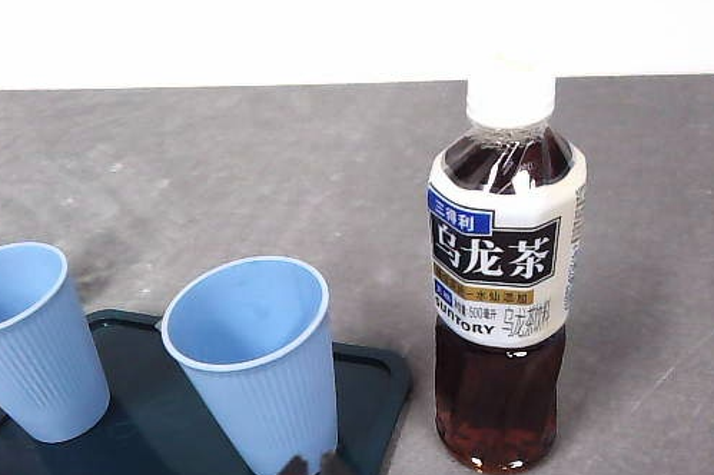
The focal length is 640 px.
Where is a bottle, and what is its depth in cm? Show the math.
Location: (507, 186)
Edges: (432, 262), (572, 275)
Size in the image = sqrt((572 - 432)**2 + (275 - 262)**2) = 141 px
Physical size ~ 5.4 cm
Depth = focal length * physical size / size in the image = 640 * 5.4 / 141 = 24.5 cm
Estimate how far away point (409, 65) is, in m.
0.697
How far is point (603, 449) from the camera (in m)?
0.342
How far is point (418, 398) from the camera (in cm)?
38.9
